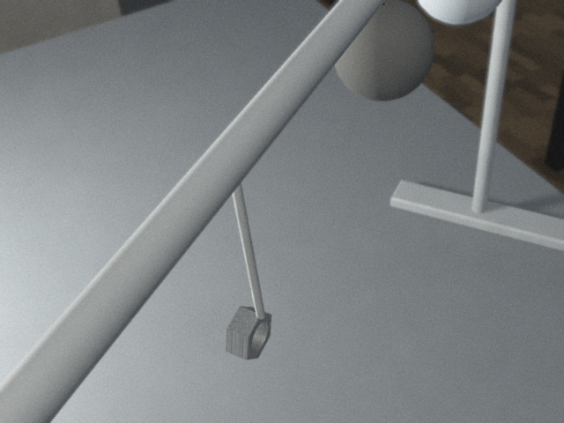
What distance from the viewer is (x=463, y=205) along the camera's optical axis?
63.8 centimetres

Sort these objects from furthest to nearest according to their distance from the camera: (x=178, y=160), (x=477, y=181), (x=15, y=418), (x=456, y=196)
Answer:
(x=178, y=160)
(x=456, y=196)
(x=477, y=181)
(x=15, y=418)

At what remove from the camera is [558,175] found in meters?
1.914

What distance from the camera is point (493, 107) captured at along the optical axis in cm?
55.0

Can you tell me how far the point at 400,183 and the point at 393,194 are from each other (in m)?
0.015

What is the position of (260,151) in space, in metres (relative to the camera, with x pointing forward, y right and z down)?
(0.187, -0.006, -0.016)

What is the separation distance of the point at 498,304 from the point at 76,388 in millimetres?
483

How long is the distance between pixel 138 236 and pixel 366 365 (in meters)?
0.408

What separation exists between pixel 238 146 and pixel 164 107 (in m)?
0.667

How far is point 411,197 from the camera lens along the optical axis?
65.3 centimetres

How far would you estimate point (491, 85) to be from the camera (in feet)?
1.764

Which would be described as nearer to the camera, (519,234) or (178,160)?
(519,234)

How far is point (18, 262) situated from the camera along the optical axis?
658mm

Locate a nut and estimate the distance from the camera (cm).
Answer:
(245, 333), 22.8 cm

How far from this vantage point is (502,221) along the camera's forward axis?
619mm

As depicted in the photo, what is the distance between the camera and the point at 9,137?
0.812 meters

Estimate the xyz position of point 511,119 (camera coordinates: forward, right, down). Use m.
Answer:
(2.117, 0.701, -0.281)

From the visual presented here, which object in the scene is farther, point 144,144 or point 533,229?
point 144,144
